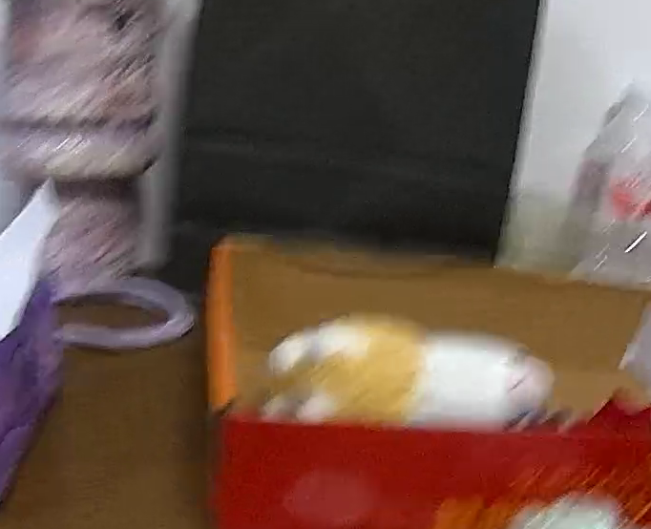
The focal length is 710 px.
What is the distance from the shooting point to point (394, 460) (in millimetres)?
256

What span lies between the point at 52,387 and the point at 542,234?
45.5cm

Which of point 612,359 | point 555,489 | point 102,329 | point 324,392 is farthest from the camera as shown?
point 612,359

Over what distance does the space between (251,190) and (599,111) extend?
346 mm

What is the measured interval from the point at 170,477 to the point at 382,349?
4.63 inches

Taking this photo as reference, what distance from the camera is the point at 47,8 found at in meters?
0.464

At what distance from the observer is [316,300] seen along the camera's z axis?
473mm

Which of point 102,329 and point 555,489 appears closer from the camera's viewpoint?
point 555,489

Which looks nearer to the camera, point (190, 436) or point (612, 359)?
point (190, 436)

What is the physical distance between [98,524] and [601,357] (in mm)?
393

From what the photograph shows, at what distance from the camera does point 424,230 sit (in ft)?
1.776

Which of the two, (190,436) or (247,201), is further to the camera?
(247,201)

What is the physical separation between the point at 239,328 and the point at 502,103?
0.833 feet

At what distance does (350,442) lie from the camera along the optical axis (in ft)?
0.822

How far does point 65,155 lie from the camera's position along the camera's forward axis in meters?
0.494

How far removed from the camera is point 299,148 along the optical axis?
52.1cm

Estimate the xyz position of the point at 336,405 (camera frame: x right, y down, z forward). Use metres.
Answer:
(0.005, 0.059, 0.297)

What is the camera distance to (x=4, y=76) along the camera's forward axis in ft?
1.617

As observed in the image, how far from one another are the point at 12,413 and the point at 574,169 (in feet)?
1.786

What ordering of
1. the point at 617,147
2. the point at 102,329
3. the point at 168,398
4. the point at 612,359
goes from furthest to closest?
the point at 617,147 → the point at 612,359 → the point at 102,329 → the point at 168,398

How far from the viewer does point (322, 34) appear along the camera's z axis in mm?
504

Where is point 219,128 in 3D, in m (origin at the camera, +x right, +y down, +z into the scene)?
(-0.077, -0.100, 0.510)

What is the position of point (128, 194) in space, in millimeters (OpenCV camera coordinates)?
(-156, -59, 553)
